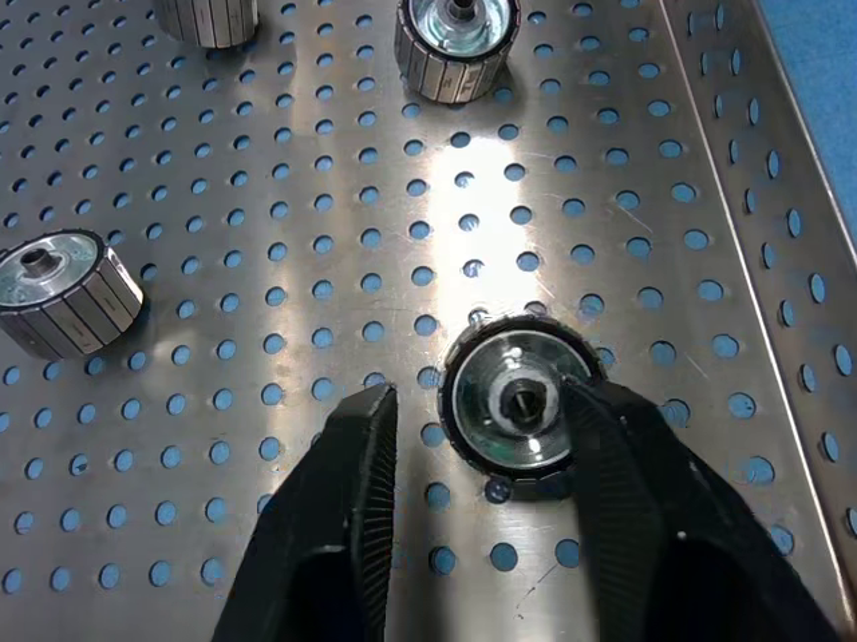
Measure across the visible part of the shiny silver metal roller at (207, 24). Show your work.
Real span ~ 3.3 cm
Endpoints: (160, 24), (256, 24)
Apparent span = 256 - 160 = 96 px
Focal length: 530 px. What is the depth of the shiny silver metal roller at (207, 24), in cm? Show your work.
Depth = focal length * real span / apparent span = 530 * 3.3 / 96 = 18.2 cm
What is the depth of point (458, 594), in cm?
11.6
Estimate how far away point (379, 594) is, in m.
0.08
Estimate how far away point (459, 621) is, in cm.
11.4
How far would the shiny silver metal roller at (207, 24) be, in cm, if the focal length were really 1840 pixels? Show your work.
Depth = focal length * real span / apparent span = 1840 * 3.3 / 96 = 63.2 cm
